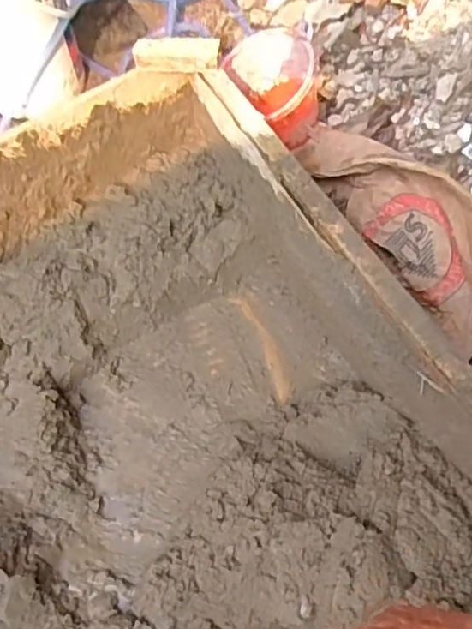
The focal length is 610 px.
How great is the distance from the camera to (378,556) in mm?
791

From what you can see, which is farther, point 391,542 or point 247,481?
point 247,481

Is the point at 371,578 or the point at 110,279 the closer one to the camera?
the point at 371,578

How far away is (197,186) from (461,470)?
2.534 feet

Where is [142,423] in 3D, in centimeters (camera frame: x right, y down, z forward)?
(-18.2, 21.6, 118.9)

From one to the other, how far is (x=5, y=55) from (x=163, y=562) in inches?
47.14

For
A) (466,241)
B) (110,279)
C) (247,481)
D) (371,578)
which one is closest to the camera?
(371,578)

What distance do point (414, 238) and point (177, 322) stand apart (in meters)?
0.503

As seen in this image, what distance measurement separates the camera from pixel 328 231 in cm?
100.9

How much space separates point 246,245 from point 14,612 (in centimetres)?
81.0

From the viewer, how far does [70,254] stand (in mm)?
1270

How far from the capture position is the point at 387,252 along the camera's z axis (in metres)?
1.258

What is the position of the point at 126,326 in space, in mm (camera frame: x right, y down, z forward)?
(-222, 30, 1267)

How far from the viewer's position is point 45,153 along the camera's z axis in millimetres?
1232

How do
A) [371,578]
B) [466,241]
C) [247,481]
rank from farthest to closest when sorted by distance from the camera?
[466,241] > [247,481] > [371,578]

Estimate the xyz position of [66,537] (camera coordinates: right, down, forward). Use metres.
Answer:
(-0.302, 0.397, 1.057)

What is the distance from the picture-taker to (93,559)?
103.9cm

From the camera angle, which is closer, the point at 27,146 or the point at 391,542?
the point at 391,542

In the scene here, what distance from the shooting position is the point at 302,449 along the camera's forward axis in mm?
1018

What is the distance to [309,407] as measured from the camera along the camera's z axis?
1.094 m

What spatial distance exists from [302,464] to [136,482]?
1.094ft

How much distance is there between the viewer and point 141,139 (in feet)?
4.366

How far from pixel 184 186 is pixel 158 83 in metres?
0.192
